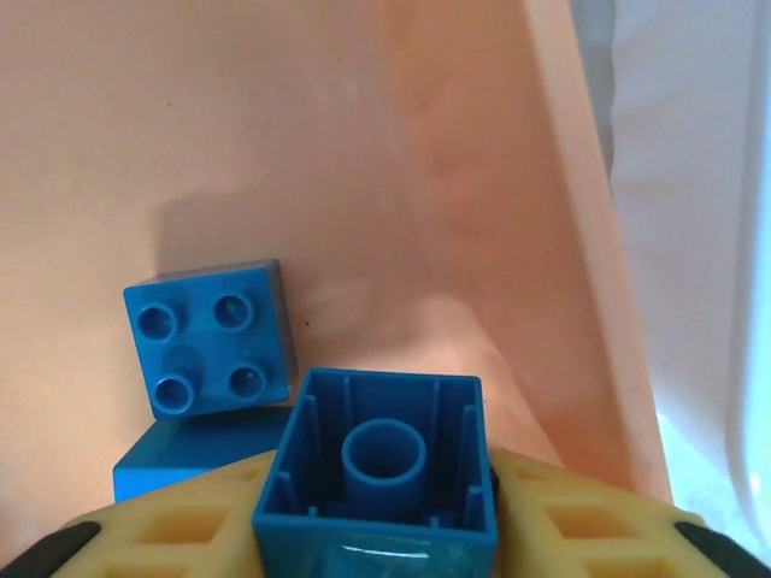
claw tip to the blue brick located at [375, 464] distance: 0.3 inches
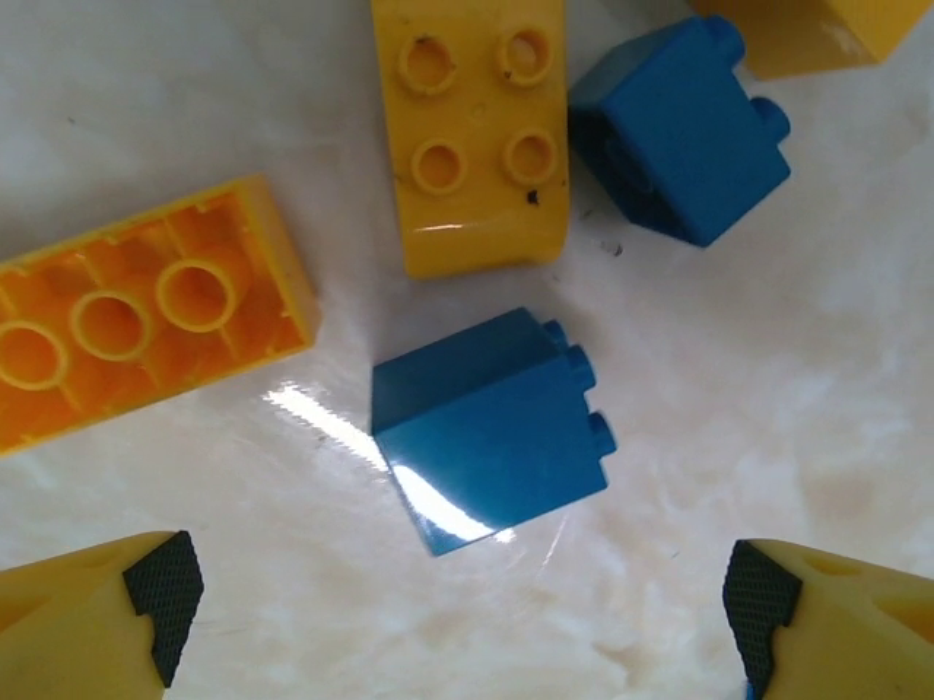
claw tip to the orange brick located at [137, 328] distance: 2.9 inches
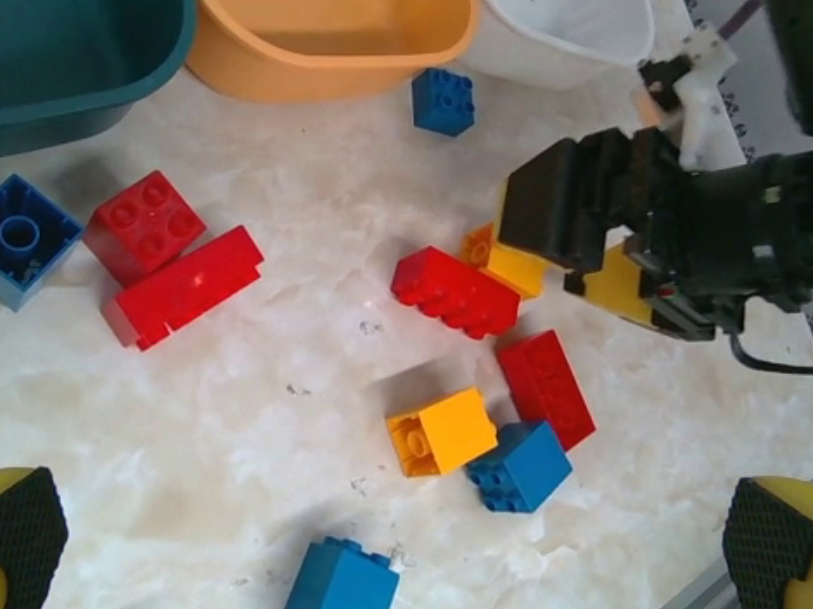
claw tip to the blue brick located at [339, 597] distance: 8.3 inches
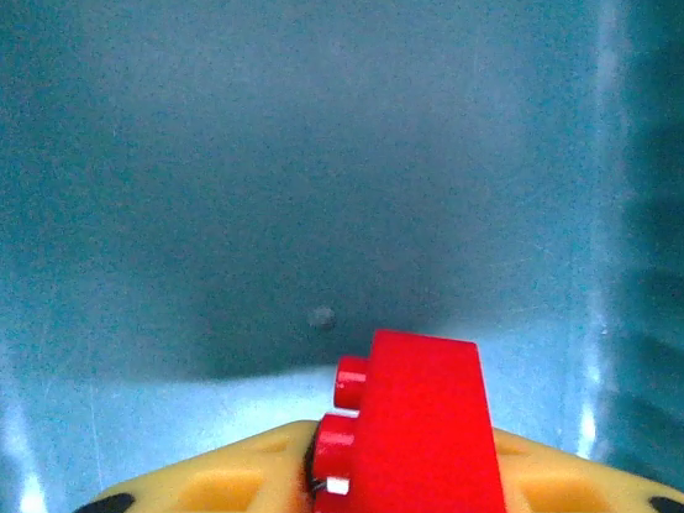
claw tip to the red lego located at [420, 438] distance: 1.2 inches
